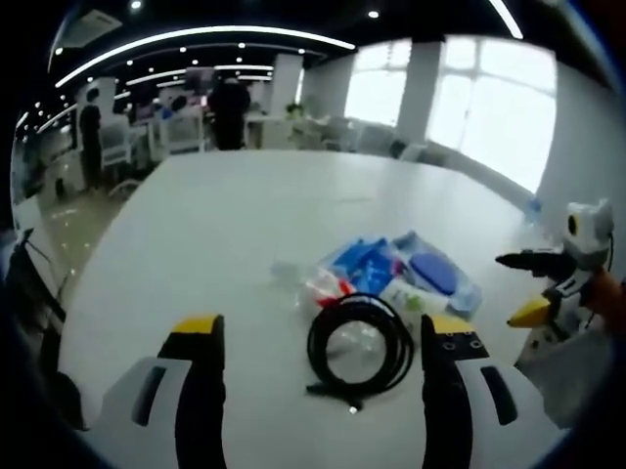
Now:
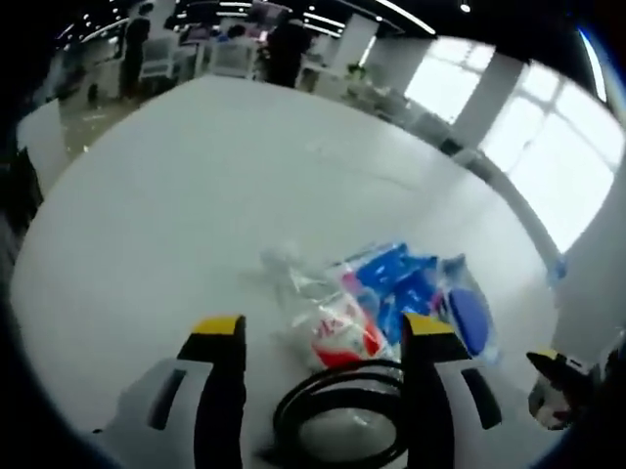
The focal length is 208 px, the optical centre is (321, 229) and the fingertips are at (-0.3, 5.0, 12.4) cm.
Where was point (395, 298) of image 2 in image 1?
[361, 270]
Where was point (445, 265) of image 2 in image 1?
[395, 242]
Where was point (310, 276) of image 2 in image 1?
[305, 273]
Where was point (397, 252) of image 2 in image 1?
[355, 243]
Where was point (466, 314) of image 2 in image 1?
[428, 269]
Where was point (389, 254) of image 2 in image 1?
[349, 246]
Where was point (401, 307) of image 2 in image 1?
[367, 275]
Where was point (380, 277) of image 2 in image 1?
[347, 260]
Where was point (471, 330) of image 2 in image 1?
[439, 279]
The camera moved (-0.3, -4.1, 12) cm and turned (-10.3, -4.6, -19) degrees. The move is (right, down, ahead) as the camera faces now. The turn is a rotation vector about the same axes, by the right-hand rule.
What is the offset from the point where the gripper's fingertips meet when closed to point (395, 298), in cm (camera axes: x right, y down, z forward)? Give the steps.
Same point in image 1: (361, 270)
Lens distortion: small
Corrected for the turn = (361, 270) rotated by (10.3, 4.6, 19) degrees = (368, 246)
Shift in y = 246 − 298 = -52 px
Pixels from centre = 246 − 229 = 17 px
Depth = (focal length × move down − pixels from centre × move ahead) ÷ shift = (208 × (-4.1) − 17 × 12) ÷ (-52) = (-852.8 − 204) ÷ (-52) = -1056.8 ÷ (-52) = 20.3 cm
Right of the camera ≈ 8.0 cm
Down from the camera ≈ 7.4 cm
Offset = (right, down, depth) − fingertips = (8.0, 7.4, 20.3) − (-0.3, 5.0, 12.4) = (8.3, 2.4, 7.9) cm
Between the fingers? no
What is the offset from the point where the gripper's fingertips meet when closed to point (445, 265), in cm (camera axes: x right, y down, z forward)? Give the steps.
Same point in image 1: (395, 242)
Lens distortion: too large to triangulate
Depth ≈ 25.8 cm
Right of the camera ≈ 17.9 cm
Down from the camera ≈ 5.2 cm
Offset = (right, down, depth) − fingertips = (17.9, 5.2, 25.8) − (-0.3, 5.0, 12.4) = (18.2, 0.2, 13.4) cm
Between the fingers? no
